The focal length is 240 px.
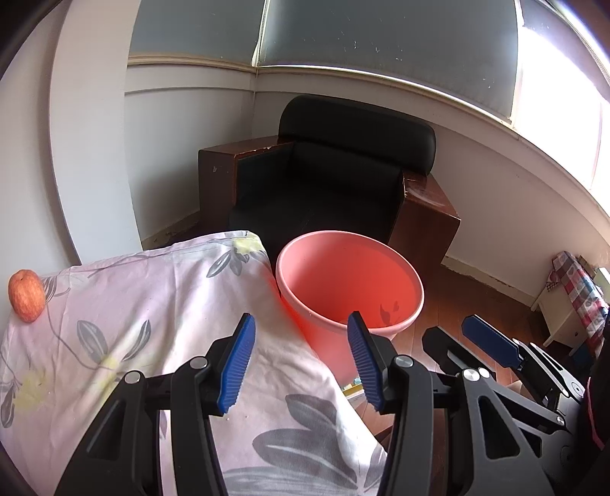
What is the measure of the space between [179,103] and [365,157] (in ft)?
3.14

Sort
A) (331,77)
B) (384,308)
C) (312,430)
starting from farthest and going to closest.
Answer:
(331,77) > (384,308) > (312,430)

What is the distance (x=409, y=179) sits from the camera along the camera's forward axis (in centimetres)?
78.0

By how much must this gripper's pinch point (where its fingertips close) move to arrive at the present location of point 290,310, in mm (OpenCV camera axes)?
(-16, 30, 162)

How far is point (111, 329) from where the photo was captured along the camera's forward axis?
21.9 cm

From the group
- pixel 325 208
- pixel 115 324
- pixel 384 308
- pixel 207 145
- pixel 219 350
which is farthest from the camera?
pixel 207 145

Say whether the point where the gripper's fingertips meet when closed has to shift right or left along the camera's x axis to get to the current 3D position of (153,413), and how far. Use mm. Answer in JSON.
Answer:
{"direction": "left", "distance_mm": 53}

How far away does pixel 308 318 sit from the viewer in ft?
0.86

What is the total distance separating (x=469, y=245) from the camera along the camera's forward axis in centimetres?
119.8

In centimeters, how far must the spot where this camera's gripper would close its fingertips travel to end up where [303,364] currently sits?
13.0

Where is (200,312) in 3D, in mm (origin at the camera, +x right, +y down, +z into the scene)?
(-131, 69, 275)

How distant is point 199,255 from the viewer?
0.35 metres

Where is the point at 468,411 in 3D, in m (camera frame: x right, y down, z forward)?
(0.052, 0.048, 0.048)

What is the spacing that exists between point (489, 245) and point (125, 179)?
73.30 inches

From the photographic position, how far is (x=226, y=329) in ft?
0.87

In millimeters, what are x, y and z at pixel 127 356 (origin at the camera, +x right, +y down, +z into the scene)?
(-207, 116, 201)

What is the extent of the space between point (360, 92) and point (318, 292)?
113.1 cm

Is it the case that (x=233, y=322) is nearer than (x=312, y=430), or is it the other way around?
(x=312, y=430)

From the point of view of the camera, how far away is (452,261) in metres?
1.30

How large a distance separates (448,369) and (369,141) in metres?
1.11

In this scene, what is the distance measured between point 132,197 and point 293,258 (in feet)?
3.17

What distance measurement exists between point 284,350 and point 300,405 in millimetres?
65

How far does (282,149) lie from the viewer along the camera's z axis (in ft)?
3.24

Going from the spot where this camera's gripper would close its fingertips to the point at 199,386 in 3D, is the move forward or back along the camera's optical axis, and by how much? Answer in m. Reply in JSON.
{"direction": "back", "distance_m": 0.065}

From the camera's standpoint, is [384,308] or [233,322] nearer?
[233,322]

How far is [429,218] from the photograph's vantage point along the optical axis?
0.56 meters

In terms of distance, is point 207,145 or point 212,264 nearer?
point 212,264
